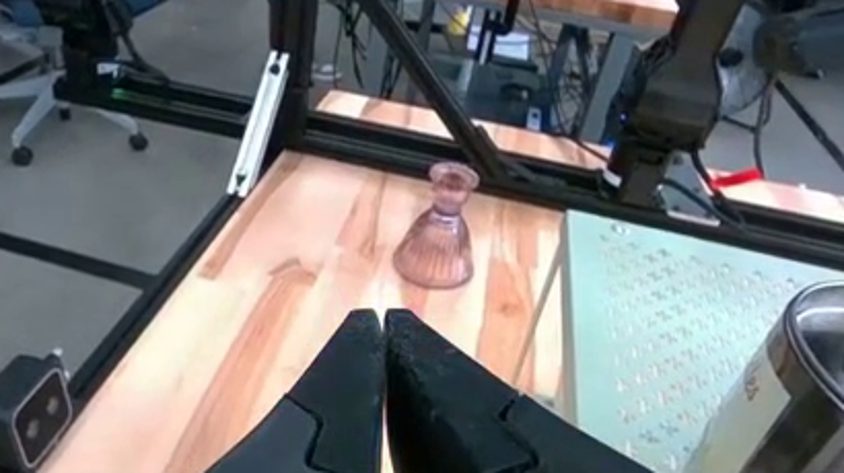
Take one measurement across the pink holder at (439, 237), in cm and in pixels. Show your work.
Actual size ≈ 10.5 cm
Edge pixels: (431, 289), (440, 164)
Apparent size = √((440 − 431)² + (289 − 164)²) = 125 px
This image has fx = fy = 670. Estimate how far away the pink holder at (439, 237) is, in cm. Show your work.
Distance = focal length × actual size ÷ apparent size = 670 × 10.5 ÷ 125 = 56.3 cm
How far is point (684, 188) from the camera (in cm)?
67.4
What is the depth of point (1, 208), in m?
1.986
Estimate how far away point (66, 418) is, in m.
0.390
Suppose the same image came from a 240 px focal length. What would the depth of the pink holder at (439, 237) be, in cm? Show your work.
Distance = focal length × actual size ÷ apparent size = 240 × 10.5 ÷ 125 = 20.2 cm
